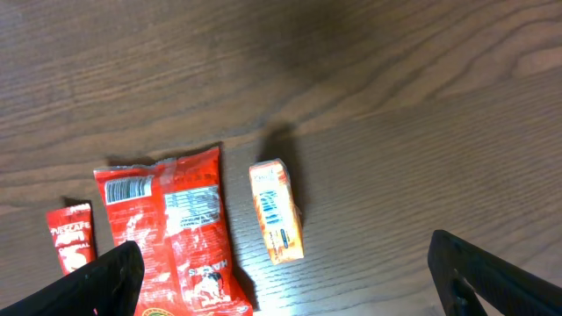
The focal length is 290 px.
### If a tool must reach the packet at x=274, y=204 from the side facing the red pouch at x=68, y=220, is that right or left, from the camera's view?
left

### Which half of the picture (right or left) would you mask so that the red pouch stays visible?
right

